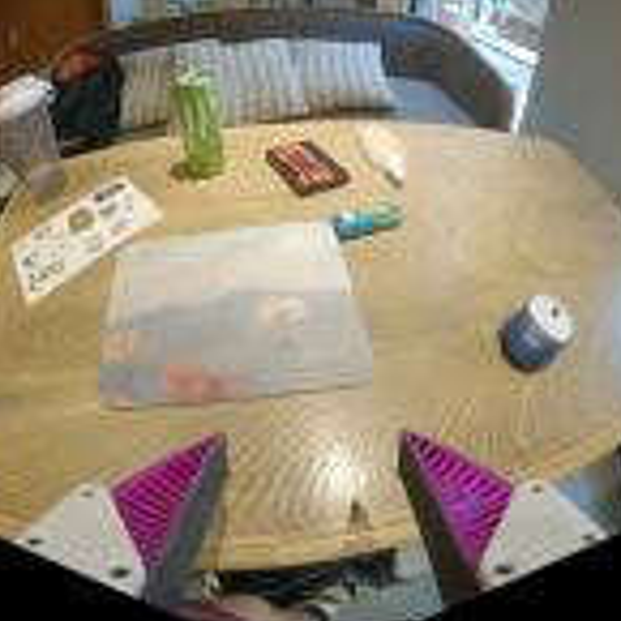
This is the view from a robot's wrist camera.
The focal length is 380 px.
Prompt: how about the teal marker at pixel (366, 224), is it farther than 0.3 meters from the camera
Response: Yes

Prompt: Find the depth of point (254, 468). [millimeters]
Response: 278

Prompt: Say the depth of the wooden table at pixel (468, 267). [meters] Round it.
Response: 0.42

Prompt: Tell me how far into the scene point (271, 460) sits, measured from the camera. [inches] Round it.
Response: 11

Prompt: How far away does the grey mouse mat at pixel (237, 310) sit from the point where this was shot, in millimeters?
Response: 368

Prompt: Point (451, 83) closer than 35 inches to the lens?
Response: No

